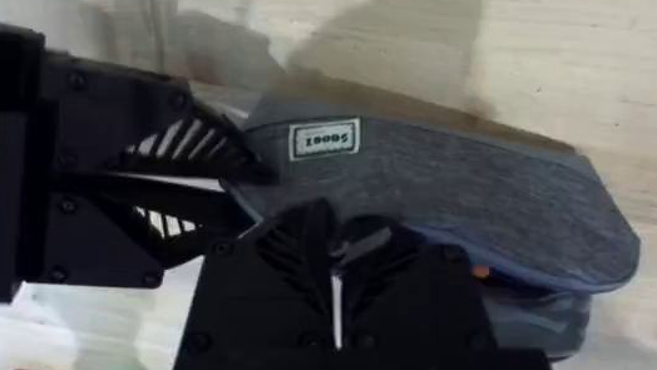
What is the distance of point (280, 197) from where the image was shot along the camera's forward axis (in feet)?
0.742

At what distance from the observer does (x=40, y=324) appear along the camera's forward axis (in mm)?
395

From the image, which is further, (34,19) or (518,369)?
(34,19)

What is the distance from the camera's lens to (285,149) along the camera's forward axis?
9.18 inches

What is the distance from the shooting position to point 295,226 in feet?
0.531

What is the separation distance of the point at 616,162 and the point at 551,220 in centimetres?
9.5

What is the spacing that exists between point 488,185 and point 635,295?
0.183 m

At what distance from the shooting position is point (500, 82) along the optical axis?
0.271 meters

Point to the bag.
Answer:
[478,196]

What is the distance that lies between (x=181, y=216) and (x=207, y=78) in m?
0.118

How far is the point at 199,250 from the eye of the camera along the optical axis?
0.213m

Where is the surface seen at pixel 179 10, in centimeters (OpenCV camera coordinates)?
(-8.9, -10.4, 27.4)

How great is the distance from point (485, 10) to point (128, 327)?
0.360 metres

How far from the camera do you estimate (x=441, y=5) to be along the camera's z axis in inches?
10.14

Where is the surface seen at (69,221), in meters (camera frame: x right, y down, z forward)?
(-0.101, 0.014, 0.180)

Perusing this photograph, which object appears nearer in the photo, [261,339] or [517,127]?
[261,339]

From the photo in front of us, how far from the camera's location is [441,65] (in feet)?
0.889

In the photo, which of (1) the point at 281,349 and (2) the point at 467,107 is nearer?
(1) the point at 281,349
